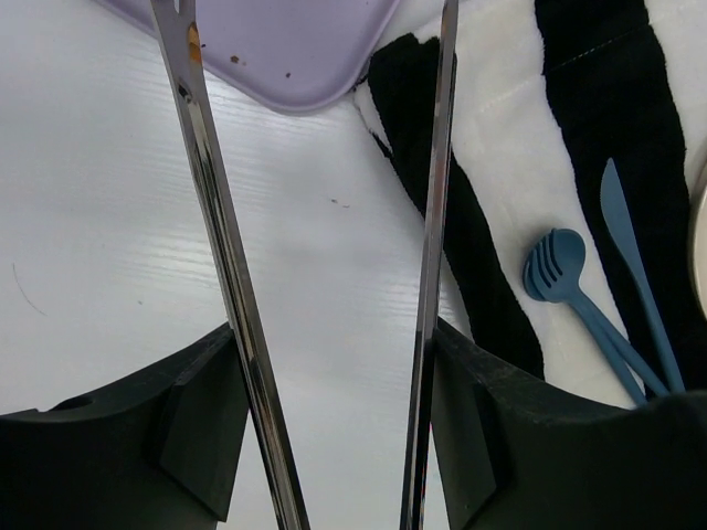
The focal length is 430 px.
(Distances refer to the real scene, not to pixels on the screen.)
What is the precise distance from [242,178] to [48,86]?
9.9cm

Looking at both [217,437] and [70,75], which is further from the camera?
[70,75]

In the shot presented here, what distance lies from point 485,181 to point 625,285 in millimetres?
107

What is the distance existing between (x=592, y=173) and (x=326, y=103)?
0.471 ft

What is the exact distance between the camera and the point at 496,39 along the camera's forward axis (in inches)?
7.71

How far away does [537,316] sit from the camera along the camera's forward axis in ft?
0.80

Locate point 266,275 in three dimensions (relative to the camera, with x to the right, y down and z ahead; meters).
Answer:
(-0.050, 0.002, 0.239)

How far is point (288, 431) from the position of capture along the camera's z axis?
0.27 metres

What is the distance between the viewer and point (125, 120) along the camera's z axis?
211mm

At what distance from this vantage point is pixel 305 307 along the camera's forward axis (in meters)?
0.25

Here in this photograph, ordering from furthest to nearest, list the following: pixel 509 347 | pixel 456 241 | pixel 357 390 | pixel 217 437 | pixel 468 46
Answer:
pixel 357 390
pixel 509 347
pixel 456 241
pixel 468 46
pixel 217 437

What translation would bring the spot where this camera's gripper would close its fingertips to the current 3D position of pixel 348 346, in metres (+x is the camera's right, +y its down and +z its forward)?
(0.001, 0.028, 0.105)

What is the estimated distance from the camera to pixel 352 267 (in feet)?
0.79

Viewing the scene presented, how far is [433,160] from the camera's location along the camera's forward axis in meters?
0.20

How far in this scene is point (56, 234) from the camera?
22.4 centimetres

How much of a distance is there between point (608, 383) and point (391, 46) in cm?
23.2

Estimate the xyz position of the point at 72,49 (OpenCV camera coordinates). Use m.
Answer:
(-0.134, -0.104, 0.201)

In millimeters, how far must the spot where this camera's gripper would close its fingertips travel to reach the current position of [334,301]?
97

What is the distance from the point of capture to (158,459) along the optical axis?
0.231 ft

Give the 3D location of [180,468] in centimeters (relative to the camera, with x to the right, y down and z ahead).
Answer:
(-3.2, 3.6, 7.9)

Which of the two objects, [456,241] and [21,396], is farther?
[21,396]

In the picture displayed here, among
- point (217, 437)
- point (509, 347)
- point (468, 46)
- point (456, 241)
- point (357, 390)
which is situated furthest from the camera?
point (357, 390)

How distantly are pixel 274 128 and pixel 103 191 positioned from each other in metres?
0.09

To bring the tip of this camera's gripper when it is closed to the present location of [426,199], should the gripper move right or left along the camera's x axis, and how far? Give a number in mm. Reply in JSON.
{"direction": "right", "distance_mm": 40}

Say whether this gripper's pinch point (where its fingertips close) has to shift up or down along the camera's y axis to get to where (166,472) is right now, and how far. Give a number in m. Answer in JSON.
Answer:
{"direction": "down", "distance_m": 0.018}

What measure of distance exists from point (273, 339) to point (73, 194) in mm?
129

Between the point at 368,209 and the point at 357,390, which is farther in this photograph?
the point at 357,390
